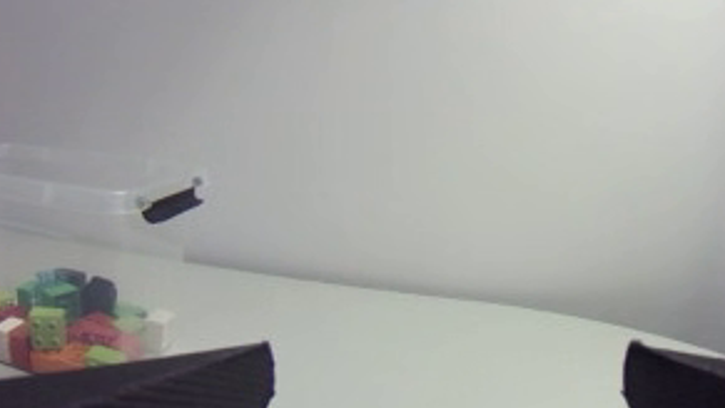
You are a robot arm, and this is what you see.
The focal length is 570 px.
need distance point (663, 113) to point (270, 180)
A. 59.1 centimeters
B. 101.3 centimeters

A.

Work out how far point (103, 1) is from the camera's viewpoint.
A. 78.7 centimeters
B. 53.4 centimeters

A.

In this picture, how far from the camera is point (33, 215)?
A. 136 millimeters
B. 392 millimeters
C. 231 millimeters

B.

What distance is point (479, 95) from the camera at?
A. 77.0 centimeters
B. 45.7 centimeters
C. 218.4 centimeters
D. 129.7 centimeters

A.

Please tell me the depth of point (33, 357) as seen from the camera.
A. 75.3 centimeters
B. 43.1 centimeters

B.

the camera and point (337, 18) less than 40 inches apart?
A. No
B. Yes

B.

